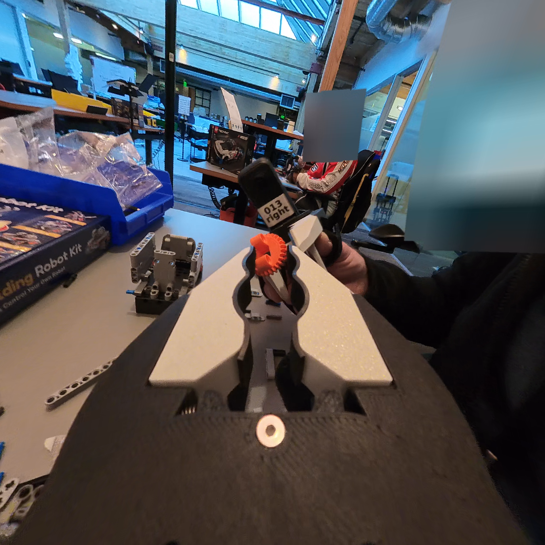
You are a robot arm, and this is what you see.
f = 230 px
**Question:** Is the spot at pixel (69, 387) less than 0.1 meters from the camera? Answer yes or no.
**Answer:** no

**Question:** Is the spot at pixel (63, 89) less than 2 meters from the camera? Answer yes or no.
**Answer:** no

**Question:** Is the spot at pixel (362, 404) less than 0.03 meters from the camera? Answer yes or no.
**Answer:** no

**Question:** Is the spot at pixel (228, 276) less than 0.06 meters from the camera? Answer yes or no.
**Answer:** no

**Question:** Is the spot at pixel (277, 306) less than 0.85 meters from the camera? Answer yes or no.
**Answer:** yes

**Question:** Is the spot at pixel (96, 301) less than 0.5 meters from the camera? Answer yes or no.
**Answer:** yes

